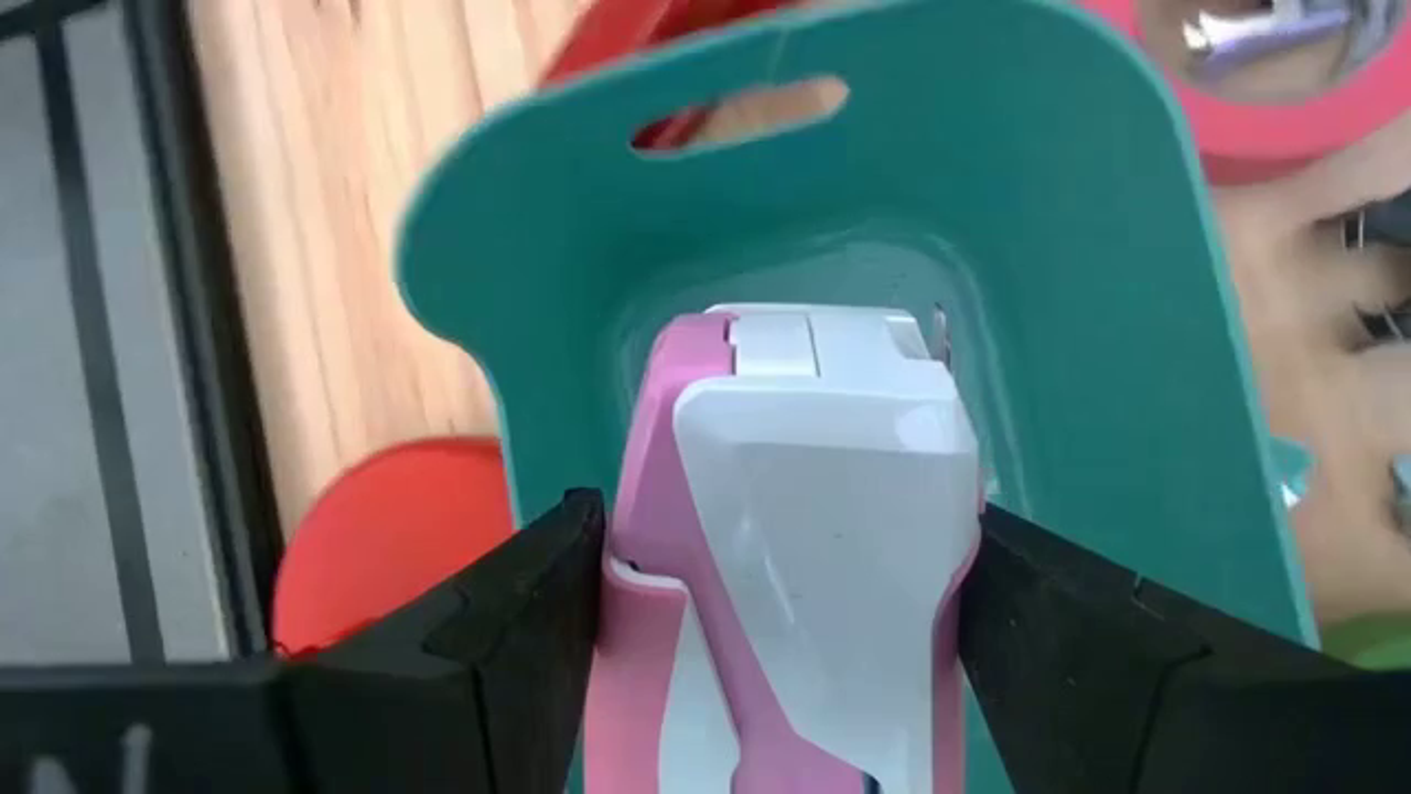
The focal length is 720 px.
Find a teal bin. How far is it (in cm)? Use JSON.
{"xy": [993, 197], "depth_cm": 22.4}
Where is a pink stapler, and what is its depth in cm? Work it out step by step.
Pixel: (796, 530)
Endpoints: (610, 543), (966, 565)
Size in the image = √((966 − 610)² + (565 − 543)²) = 357 px
True size ≈ 4.3 cm
Depth = focal length × true size ÷ size in the image = 720 × 4.3 ÷ 357 = 8.7 cm
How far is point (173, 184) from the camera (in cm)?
31.7
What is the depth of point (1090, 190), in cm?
18.1
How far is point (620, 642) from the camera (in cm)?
9.0
